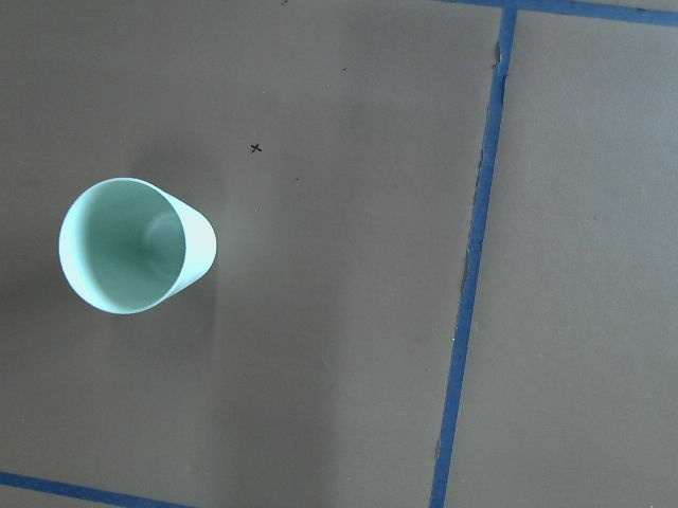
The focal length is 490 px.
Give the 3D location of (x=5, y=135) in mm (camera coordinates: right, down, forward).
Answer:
(-250, -87, 365)

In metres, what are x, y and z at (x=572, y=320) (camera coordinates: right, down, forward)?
(0.162, 0.047, 0.341)

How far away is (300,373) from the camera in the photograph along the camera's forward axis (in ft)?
1.164

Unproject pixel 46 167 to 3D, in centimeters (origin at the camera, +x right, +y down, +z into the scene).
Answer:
(-21.9, -6.3, 36.4)

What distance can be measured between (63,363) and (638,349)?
0.415 m

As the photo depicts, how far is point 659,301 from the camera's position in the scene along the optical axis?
0.338 m

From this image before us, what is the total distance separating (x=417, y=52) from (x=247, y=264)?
0.193m

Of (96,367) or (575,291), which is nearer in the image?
(575,291)

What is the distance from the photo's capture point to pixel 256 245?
0.354 metres

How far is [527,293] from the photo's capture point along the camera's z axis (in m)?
0.343

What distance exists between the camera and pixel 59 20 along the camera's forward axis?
1.183 ft

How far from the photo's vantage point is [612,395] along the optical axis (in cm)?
34.1

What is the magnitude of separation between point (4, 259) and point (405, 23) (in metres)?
0.342

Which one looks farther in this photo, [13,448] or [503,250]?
[13,448]

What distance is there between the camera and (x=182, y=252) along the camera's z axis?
35.6cm

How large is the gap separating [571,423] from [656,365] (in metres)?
0.071

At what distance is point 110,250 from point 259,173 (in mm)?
113

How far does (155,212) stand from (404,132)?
18.5 cm

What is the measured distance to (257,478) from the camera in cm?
35.8

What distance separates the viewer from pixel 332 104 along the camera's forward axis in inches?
13.74
